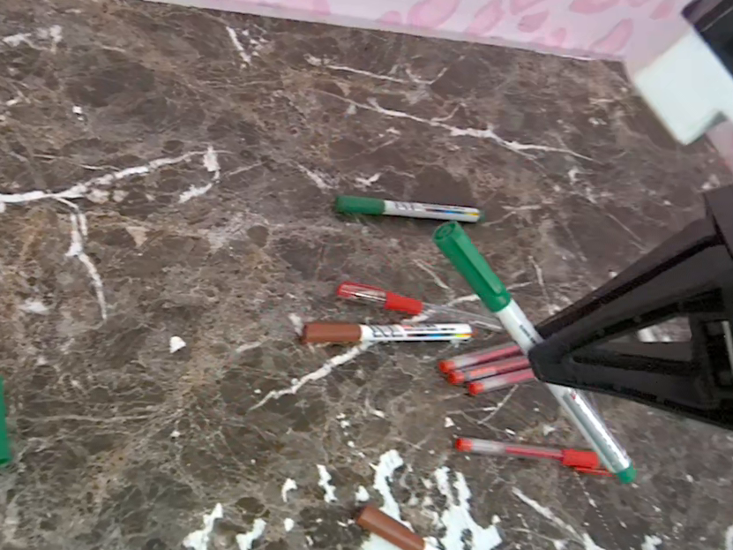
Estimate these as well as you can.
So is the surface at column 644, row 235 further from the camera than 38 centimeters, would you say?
Yes
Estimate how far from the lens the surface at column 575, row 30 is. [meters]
About 0.795 meters from the camera.
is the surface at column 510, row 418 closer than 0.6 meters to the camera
Yes
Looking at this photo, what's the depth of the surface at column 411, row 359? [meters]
About 0.423 meters.
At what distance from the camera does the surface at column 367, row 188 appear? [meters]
About 0.488 meters from the camera.
